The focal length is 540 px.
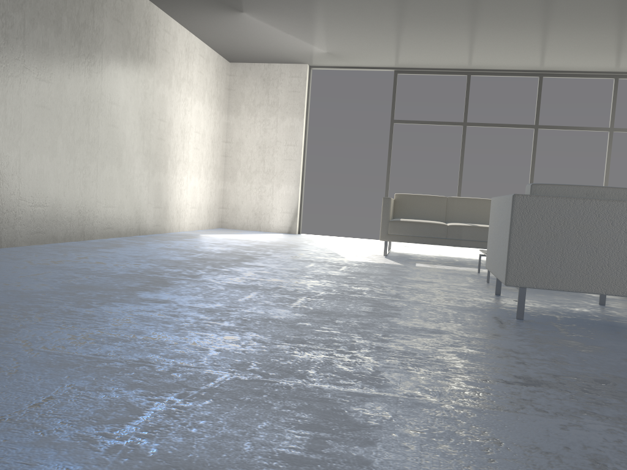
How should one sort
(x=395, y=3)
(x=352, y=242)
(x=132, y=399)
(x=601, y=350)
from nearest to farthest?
(x=132, y=399) < (x=601, y=350) < (x=395, y=3) < (x=352, y=242)

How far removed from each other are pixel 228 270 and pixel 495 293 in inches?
67.5

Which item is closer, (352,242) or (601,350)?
(601,350)

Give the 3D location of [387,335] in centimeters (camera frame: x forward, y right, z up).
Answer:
(209, 29, -39)

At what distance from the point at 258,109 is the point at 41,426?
737 cm

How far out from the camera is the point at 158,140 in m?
6.17

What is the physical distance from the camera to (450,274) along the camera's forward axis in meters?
4.26

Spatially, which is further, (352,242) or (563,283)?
(352,242)

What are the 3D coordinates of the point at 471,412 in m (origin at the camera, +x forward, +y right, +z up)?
(1.33, 0.39, -0.44)

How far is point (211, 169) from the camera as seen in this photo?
7.78m

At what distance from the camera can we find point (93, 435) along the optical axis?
1.07 metres

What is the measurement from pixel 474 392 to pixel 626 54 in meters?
6.51

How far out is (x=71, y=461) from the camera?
0.97 metres

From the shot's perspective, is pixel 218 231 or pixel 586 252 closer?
pixel 586 252

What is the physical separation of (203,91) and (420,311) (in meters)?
5.59

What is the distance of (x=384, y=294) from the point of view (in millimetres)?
3052

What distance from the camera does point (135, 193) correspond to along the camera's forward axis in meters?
5.77

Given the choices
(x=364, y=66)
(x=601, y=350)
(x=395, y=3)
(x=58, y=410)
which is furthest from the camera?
(x=364, y=66)

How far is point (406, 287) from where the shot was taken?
340cm

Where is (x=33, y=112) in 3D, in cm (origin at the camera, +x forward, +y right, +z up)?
(419, -216, 94)

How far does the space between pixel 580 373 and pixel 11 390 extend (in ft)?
5.36

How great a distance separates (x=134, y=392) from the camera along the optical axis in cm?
132

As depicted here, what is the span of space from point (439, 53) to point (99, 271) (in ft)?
17.6
